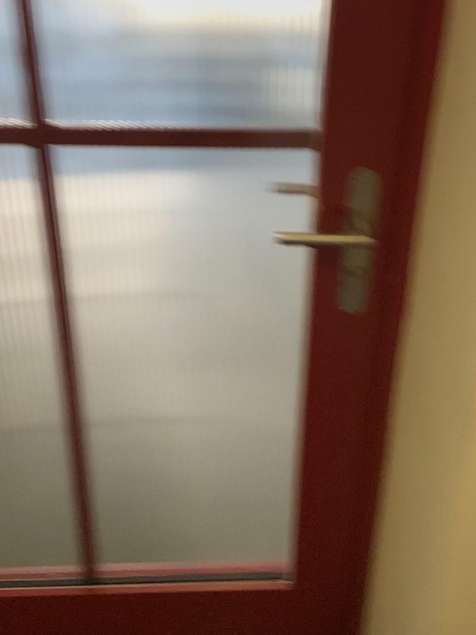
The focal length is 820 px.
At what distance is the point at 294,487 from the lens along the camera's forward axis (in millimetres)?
1421

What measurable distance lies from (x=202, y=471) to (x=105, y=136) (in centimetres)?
121

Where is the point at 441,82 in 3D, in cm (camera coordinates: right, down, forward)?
(24, -28, 94)

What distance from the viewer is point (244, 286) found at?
293 centimetres

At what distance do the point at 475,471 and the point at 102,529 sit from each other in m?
1.27

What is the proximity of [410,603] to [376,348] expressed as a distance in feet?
1.20

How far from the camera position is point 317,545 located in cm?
149

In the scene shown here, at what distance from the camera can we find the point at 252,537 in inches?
79.4

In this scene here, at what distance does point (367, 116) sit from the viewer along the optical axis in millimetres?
1051

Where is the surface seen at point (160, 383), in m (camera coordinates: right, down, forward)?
(-0.23, 0.20, 2.46)

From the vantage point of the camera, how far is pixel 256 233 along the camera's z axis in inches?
128

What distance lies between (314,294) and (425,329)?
0.82ft

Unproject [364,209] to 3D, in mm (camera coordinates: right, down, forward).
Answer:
(172, -147, 1104)

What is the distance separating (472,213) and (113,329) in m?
2.00

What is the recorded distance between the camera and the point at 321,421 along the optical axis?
1341 mm

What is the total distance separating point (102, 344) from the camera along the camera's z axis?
2.65 meters

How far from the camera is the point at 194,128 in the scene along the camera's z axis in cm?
114
